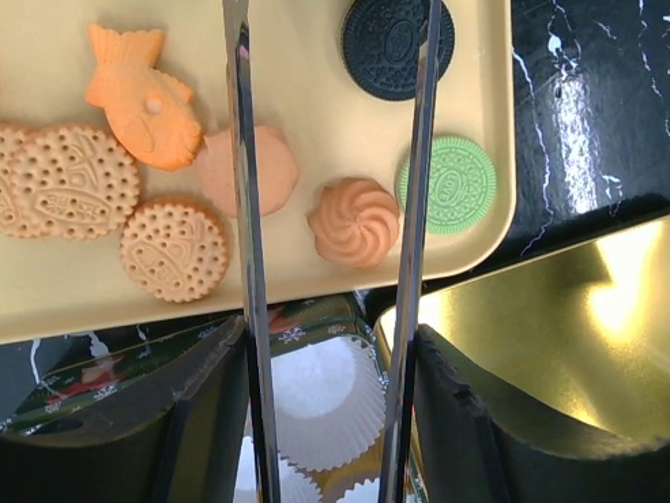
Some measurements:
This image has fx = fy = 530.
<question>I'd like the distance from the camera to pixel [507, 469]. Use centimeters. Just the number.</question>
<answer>6.6</answer>
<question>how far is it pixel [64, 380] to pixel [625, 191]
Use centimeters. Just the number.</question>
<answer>28.2</answer>
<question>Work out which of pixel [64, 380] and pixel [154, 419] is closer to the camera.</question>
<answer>pixel [154, 419]</answer>
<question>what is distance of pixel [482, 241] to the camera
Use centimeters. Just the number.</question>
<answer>24.8</answer>
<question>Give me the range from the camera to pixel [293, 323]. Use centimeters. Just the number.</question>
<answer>22.5</answer>
